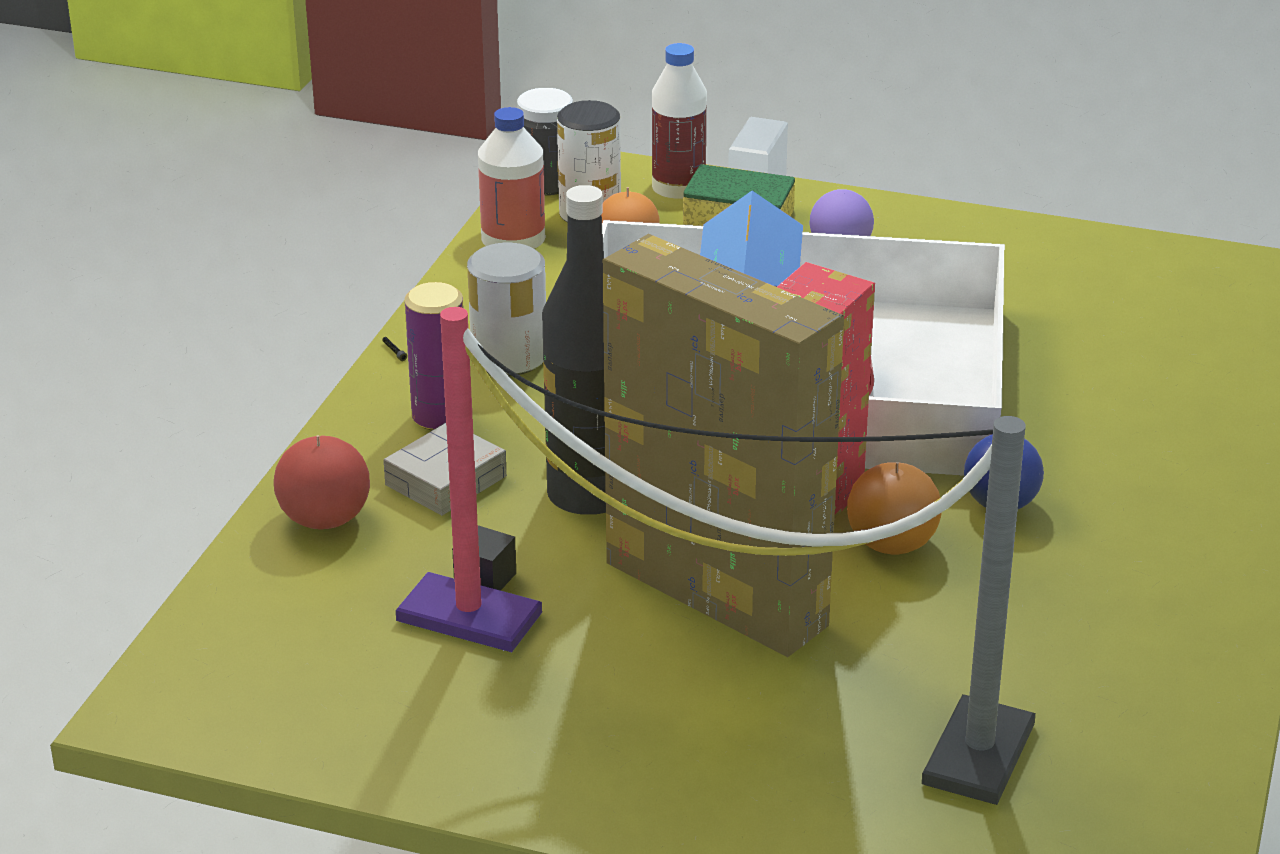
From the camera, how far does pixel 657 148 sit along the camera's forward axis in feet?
8.846

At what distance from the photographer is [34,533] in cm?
356.5

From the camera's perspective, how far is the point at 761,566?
2.025 m

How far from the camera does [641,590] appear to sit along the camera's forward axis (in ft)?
6.986

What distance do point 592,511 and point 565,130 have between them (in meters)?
0.543

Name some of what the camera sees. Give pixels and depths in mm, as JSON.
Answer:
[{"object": "can", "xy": [588, 149], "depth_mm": 2605}]

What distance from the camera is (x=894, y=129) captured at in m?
4.622

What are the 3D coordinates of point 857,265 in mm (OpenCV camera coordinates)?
(217, -161, 2505)

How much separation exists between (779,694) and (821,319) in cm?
31.4

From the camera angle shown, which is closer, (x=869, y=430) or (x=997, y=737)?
(x=997, y=737)

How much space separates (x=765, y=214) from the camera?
93.99 inches

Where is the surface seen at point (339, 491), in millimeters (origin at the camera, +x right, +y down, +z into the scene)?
(-259, 56, 2161)

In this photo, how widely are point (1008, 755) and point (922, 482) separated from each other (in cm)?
29.9

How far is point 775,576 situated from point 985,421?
322 mm

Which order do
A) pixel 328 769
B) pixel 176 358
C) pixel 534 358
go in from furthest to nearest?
pixel 176 358, pixel 534 358, pixel 328 769

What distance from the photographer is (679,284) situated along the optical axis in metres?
1.960

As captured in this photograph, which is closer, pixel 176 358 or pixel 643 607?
pixel 643 607

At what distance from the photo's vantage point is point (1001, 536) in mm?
1821
